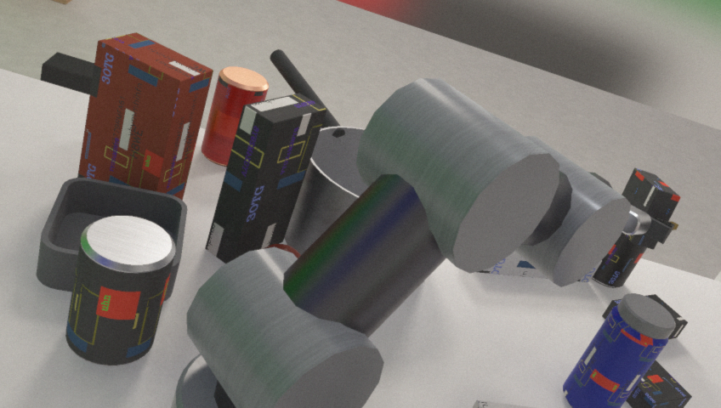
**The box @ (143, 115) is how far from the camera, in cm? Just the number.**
72.3

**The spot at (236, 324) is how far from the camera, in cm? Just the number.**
49.7

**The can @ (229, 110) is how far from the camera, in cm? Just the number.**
88.7

